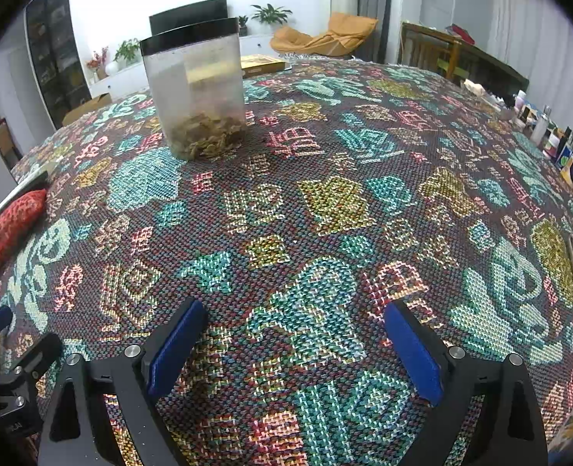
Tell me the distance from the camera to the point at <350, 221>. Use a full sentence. Looking through the camera, the point at <350, 221> is about 5.8 in away.
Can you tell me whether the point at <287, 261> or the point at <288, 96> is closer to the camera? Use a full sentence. Comparing the point at <287, 261> with the point at <288, 96>, the nearer to the camera is the point at <287, 261>.
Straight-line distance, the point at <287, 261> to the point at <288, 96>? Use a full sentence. The Euclidean distance from the point at <287, 261> to the point at <288, 96> measures 9.8 in.
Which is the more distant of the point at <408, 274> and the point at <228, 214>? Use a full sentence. From the camera's viewpoint, the farther of the point at <408, 274> and the point at <228, 214> is the point at <228, 214>.
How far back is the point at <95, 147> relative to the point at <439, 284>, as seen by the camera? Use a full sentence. Taking the point at <439, 284> as the reference, the point at <95, 147> is farther away by 5.2 in.
